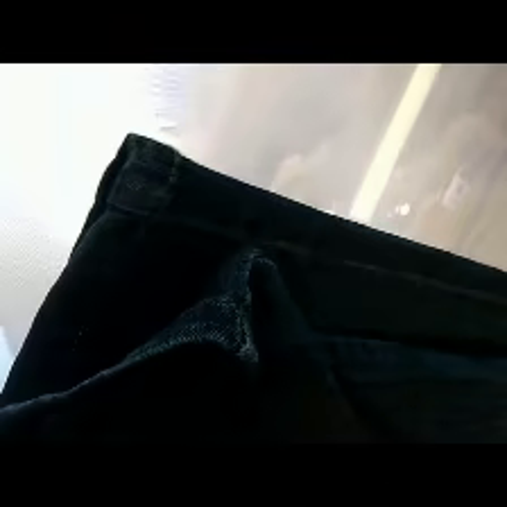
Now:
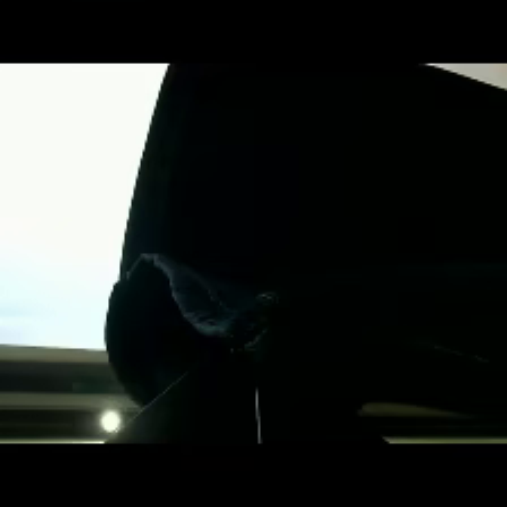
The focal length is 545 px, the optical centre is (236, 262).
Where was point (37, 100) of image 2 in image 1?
out of view
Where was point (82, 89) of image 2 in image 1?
out of view
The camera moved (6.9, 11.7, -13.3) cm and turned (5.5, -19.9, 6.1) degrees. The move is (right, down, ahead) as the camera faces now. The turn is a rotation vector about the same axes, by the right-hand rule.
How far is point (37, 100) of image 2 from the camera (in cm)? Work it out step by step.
Match in image 1: out of view, so can't triangulate
Estimated depth ≈ 31.7 cm
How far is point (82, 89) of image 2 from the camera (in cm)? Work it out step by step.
Match in image 1: out of view, so can't triangulate
Estimated depth ≈ 31.9 cm
